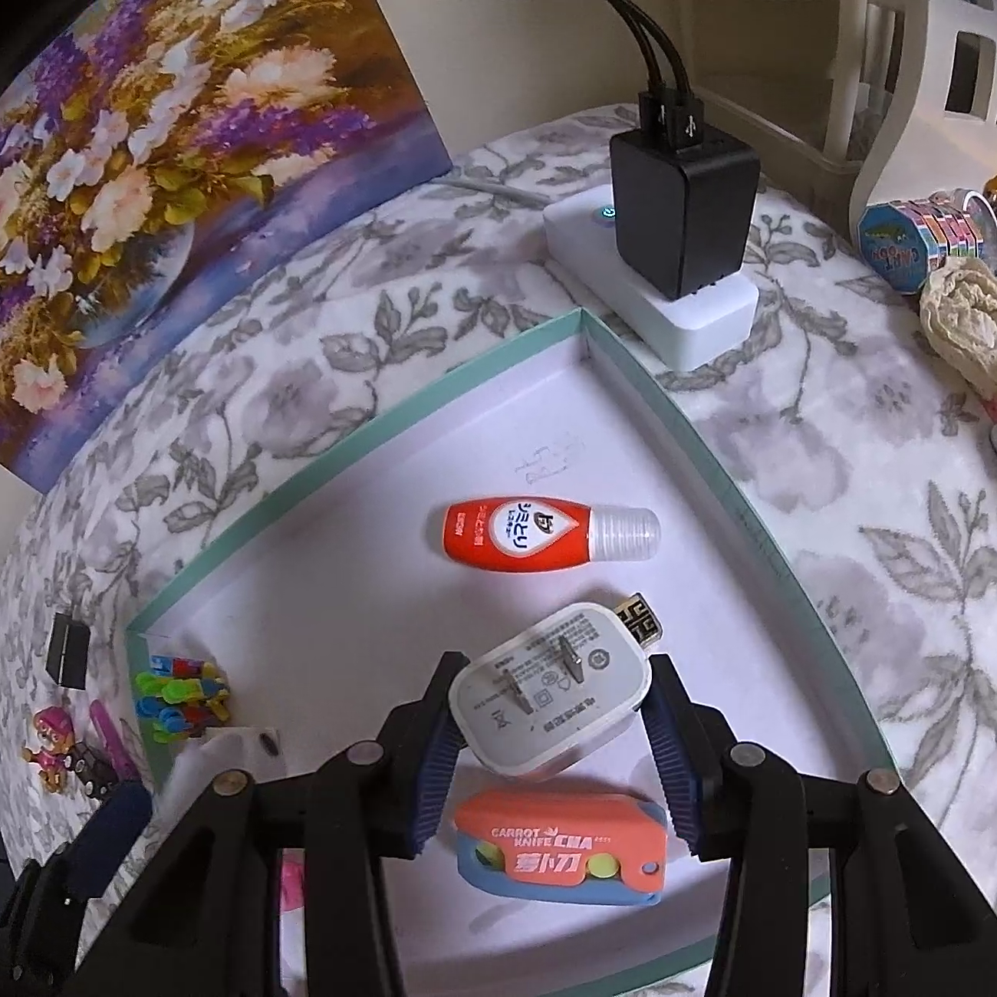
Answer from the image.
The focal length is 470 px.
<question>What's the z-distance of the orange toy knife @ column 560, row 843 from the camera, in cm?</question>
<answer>It's 12.5 cm away.</answer>
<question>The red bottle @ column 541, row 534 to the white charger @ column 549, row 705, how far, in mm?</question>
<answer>The distance is about 71 mm.</answer>
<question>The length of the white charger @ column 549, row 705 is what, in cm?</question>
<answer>I make the white charger @ column 549, row 705 about 4.4 cm.</answer>
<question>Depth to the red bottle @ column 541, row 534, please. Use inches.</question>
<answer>6.2 in, roughly.</answer>
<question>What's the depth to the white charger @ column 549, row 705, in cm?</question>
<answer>That's 9.7 cm.</answer>
